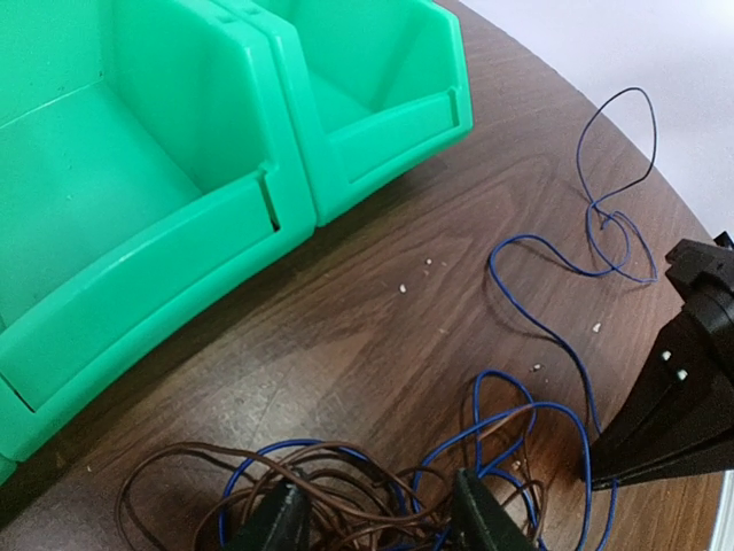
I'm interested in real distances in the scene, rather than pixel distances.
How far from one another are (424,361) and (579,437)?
0.090m

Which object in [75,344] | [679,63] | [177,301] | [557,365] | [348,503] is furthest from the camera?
[679,63]

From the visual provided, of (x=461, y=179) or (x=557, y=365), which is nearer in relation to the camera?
(x=557, y=365)

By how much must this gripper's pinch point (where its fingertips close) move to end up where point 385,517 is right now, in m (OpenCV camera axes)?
(0.002, 0.021, 0.016)

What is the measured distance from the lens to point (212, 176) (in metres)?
0.136

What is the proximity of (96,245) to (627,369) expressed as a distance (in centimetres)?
27.7

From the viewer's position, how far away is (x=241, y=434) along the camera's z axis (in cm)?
11.5

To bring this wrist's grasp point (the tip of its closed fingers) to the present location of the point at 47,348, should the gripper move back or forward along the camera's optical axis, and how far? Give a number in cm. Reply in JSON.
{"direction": "back", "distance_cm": 2.5}

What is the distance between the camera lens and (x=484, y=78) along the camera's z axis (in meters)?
0.316

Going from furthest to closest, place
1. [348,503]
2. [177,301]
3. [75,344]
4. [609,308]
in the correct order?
1. [609,308]
2. [348,503]
3. [177,301]
4. [75,344]

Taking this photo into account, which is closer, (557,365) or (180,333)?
(180,333)

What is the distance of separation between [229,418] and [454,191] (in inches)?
6.49

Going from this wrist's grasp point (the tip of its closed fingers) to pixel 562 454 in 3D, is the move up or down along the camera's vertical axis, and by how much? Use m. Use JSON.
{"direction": "down", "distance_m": 0.024}

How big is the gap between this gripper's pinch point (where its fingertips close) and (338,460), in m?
0.033

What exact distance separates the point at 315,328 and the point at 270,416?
37 millimetres

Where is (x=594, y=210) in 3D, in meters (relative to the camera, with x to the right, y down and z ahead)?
(0.171, -0.060, 0.266)

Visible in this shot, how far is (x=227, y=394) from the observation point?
0.120m

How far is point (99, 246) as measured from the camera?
0.403 ft

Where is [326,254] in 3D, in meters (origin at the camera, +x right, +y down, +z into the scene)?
(-0.021, -0.014, 0.161)

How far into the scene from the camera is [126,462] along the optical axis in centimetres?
9.7

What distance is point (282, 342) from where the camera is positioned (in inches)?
5.36

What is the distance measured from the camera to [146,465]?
9.9cm

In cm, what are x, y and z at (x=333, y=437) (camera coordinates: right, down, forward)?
(-1.5, 5.2, 12.5)

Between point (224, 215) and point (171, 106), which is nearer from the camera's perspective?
point (224, 215)

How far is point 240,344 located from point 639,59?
56.8 cm

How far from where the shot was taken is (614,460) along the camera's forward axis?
128 mm

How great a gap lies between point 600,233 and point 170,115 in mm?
280
